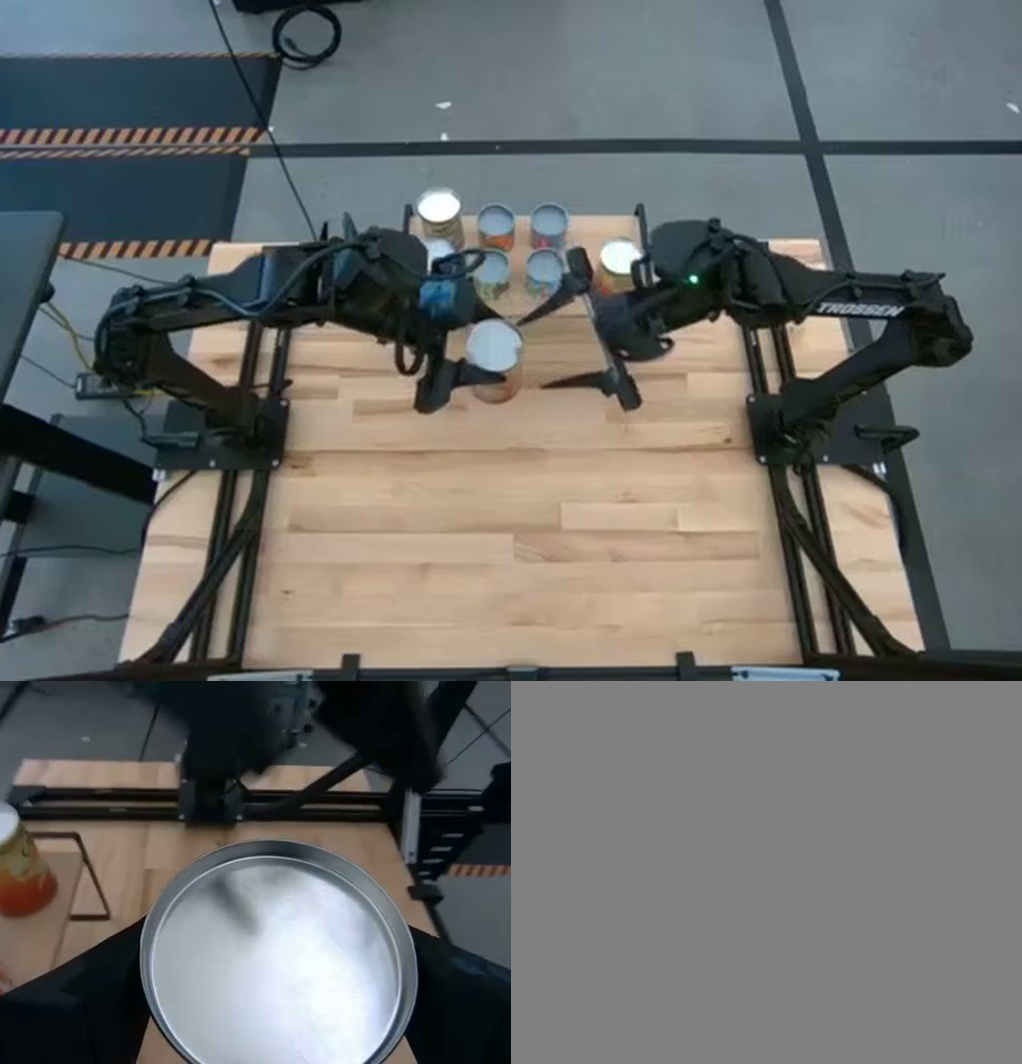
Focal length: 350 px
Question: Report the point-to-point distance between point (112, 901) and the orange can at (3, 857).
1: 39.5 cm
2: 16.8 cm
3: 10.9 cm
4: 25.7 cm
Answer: 4

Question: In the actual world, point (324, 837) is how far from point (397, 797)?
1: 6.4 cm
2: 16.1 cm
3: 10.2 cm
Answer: 2

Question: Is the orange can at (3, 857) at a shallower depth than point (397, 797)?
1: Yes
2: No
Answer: 1

